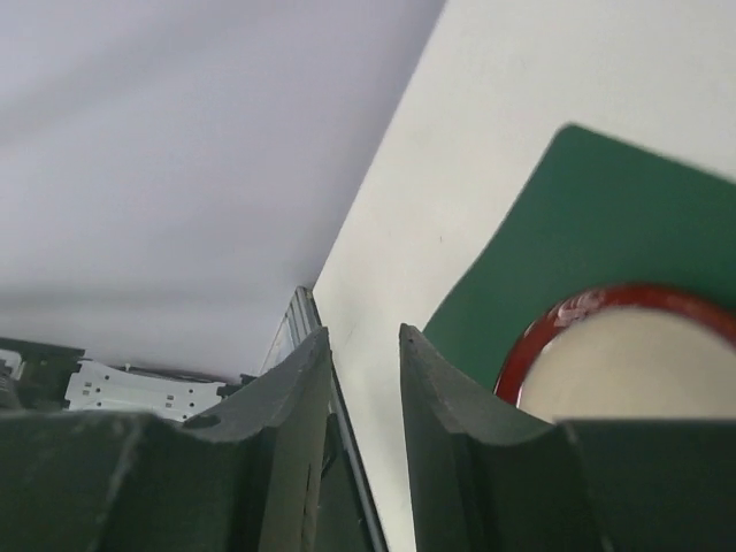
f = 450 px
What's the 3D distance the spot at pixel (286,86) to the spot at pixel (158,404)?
20.6 inches
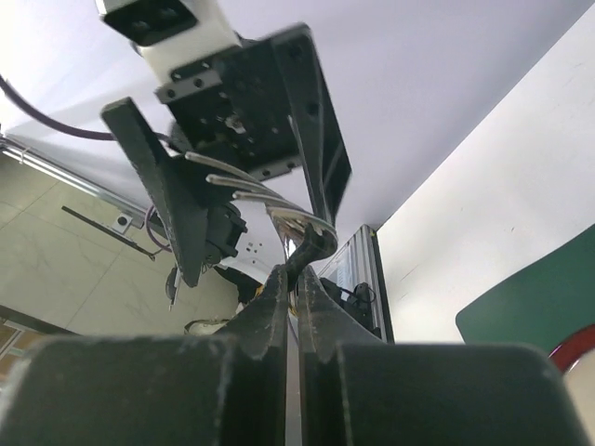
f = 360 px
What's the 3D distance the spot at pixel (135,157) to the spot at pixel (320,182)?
4.7 inches
